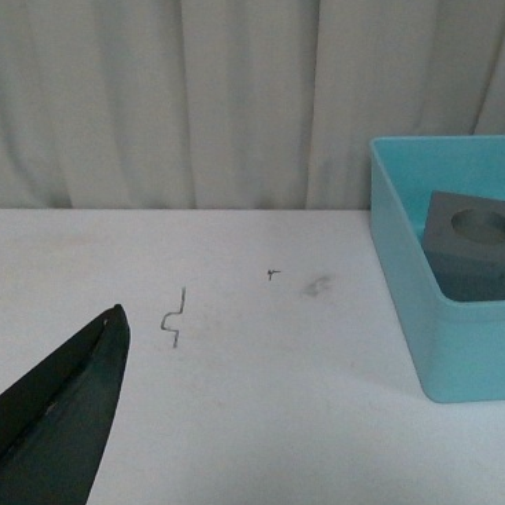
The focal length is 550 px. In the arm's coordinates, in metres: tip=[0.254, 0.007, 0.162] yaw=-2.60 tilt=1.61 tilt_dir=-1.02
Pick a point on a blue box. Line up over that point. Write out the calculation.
Blue box: pixel (489, 340)
Where the gripper would land: below the picture
Error right in the picture ≈ 0.126 m
Error up in the picture ≈ 0.189 m
Picture right, in the arm's axes = (cos(yaw), sin(yaw)) = (cos(-2.60), sin(-2.60)) = (-0.857, -0.516)
Picture up, in the arm's axes = (-sin(yaw), cos(yaw)) = (0.516, -0.857)
Move = error right * picture right + error up * picture up = 0.126 * (-0.857, -0.516) + 0.189 * (0.516, -0.857) = (-0.010, -0.227) m
New position = tip + move = (0.254, 0.007) + (-0.010, -0.227) = (0.244, -0.220) m
Length of the move = sqrt((-0.010)^2 + (-0.227)^2) = 0.227 m
Already lined up (within 0.02 m)? 0.227 >= 0.02, so no
